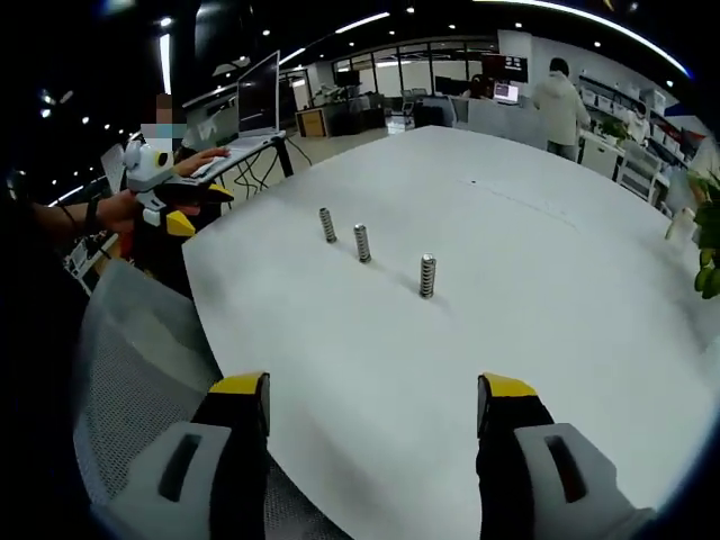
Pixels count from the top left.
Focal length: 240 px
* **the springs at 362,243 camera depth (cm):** 31.0
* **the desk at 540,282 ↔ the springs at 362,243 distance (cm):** 24.9
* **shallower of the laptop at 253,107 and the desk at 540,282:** desk
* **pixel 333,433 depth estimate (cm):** 17.9
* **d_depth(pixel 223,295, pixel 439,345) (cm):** 9.9
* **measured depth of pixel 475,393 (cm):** 18.7
